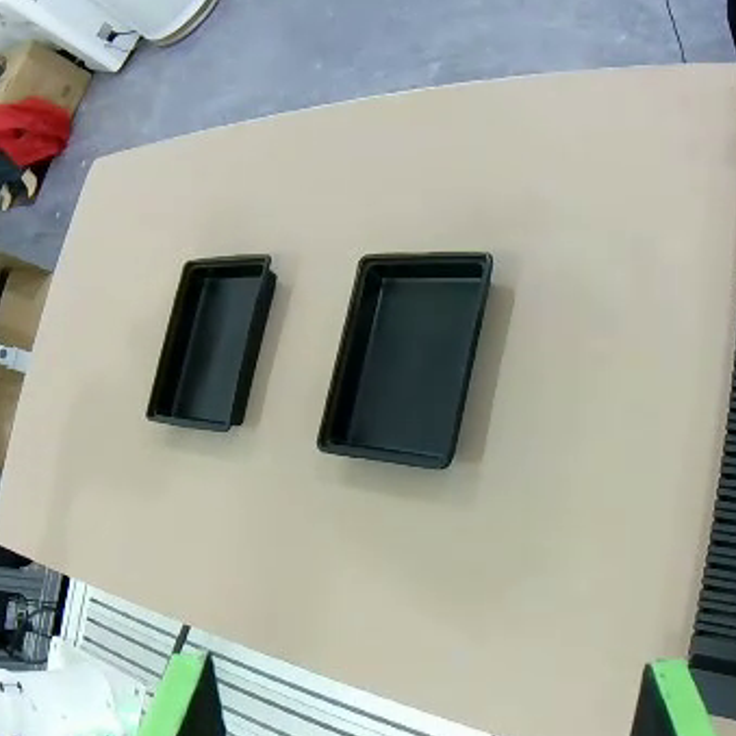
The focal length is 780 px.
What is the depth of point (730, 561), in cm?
50.4
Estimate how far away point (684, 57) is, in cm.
153.5
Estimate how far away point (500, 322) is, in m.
0.659
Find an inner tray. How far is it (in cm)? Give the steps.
Position in the image: (216, 328)
Endpoints: (193, 425), (232, 256)
Size in the image = √((232 - 193)² + (425 - 256)²) = 173 px
True size ≈ 18.9 cm
Depth = focal length × true size / size in the image = 780 × 18.9 / 173 = 85.2 cm
